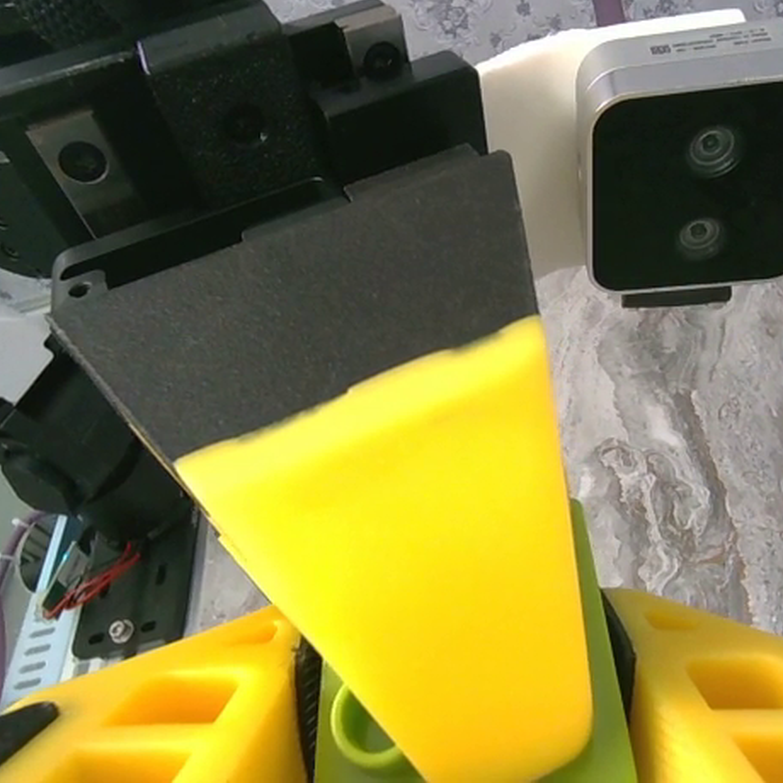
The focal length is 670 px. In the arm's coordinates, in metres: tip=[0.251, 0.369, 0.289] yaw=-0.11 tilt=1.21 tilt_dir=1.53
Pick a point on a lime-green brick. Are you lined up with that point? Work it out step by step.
Lime-green brick: at (353, 741)
Spot straight below the gripper: (460, 626)
Error right in the image ≈ -0.009 m
Error up in the image ≈ -0.017 m
Image right, in the arm's axes = (cos(yaw), sin(yaw)) = (cos(-0.11), sin(-0.11)) = (0.994, -0.110)
Image up, in the arm's axes = (-sin(yaw), cos(yaw)) = (0.110, 0.994)
Move = error right × image right + error up × image up = -0.009 × (0.994, -0.110) + (-0.017) × (0.110, 0.994) = (-0.011, -0.016) m
Target = tip + move = (0.251, 0.369) + (-0.011, -0.016) = (0.240, 0.353) m
Distance to move = √((-0.011)² + (-0.016)²) = 0.019 m
Lined up (within 0.02 m)? 0.019 < 0.02, so yes
